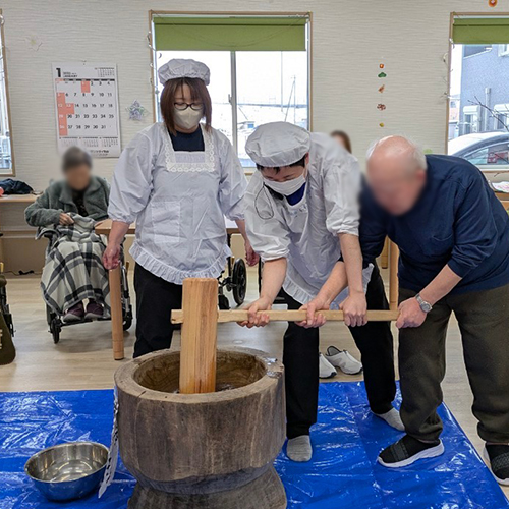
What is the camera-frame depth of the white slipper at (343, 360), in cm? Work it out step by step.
Edges: (327, 347), (359, 373)
Real size parallel to the image plane ≈ 20.0 cm
Size in the image = √((359 - 327)² + (373 - 347)²) = 41 px
Focal length ≈ 590 px
Distance = focal length · real size / size in the image = 590 · 20.0 / 41 = 287.8 cm
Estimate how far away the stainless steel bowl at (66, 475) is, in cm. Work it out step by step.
Edges: (24, 469), (105, 469)
Real size parallel to the image plane ≈ 26.2 cm
Size in the image = 105 - 24 = 81 px
Distance = focal length · real size / size in the image = 590 · 26.2 / 81 = 190.8 cm
